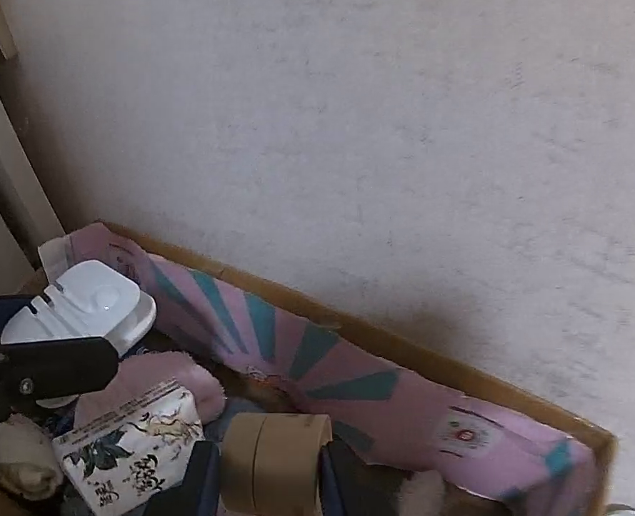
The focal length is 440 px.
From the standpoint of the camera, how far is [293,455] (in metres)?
0.110

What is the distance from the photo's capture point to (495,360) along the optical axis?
0.535 feet

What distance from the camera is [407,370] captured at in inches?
6.87

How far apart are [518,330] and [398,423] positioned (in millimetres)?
78

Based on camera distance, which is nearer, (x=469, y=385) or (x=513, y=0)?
(x=513, y=0)

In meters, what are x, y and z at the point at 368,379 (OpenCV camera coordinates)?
(0.023, 0.053, 0.189)

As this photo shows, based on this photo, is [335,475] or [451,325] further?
[451,325]

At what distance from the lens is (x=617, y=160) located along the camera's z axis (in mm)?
97

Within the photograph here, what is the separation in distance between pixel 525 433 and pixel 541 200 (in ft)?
0.342

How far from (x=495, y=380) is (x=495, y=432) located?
2.6cm

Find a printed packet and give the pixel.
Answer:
[130,457]

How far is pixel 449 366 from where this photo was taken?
0.177 metres

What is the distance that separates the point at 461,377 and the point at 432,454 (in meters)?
0.050

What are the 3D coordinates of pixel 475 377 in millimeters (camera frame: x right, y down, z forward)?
(68, 48, 172)

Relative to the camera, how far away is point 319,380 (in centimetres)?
20.9

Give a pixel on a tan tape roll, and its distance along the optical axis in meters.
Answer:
(276,467), 0.108 meters

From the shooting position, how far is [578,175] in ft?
0.351

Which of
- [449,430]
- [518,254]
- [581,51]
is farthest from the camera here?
[449,430]

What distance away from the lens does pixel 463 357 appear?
0.172 meters
